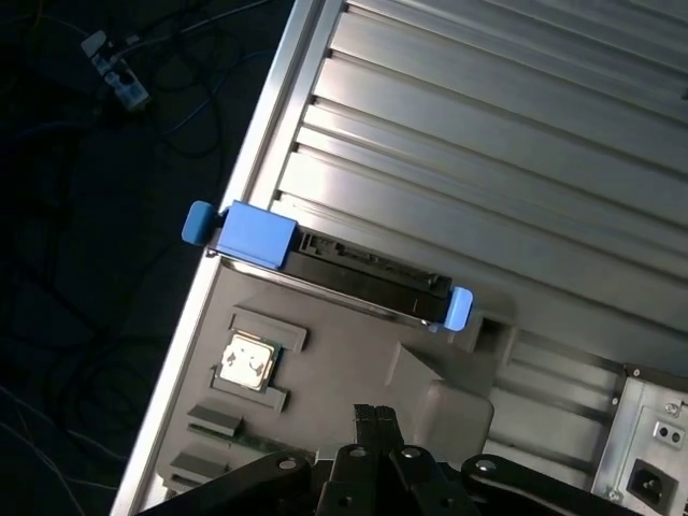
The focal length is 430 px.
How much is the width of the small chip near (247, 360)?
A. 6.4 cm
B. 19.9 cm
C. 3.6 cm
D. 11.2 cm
C
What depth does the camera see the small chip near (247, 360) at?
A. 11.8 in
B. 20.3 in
A
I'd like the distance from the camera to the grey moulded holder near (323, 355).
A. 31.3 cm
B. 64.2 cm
A
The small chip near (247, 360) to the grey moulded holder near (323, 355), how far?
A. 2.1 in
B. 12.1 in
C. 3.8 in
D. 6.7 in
A
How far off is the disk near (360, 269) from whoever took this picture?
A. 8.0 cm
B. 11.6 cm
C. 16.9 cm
C
